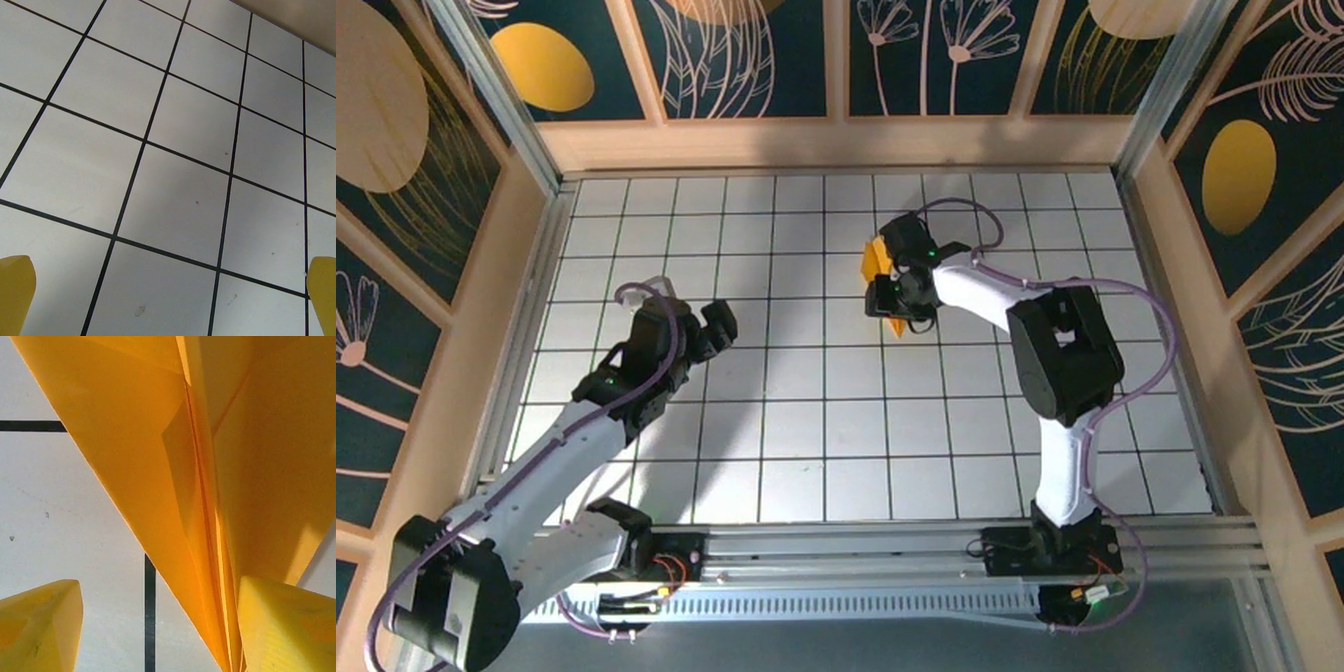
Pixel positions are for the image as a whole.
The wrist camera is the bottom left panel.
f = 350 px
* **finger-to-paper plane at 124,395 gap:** 5.6 cm
